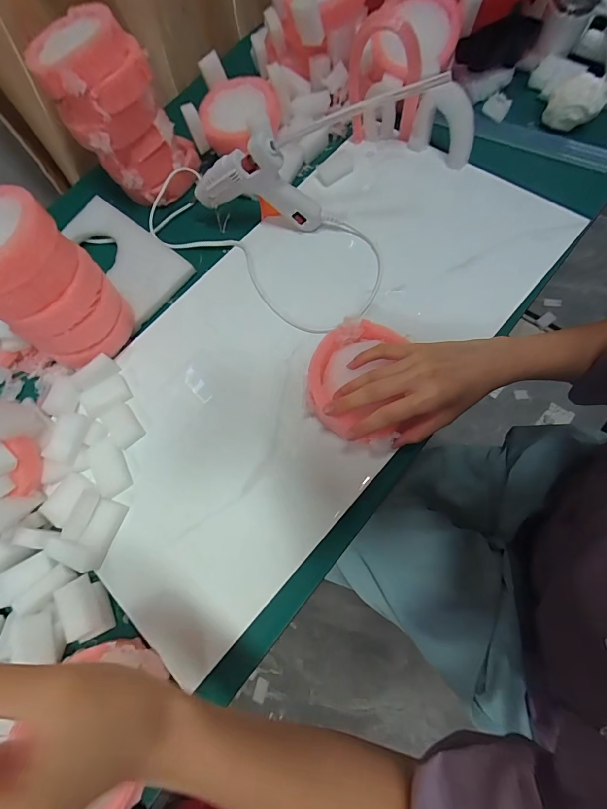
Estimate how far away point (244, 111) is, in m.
0.46
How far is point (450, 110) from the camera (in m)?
0.41
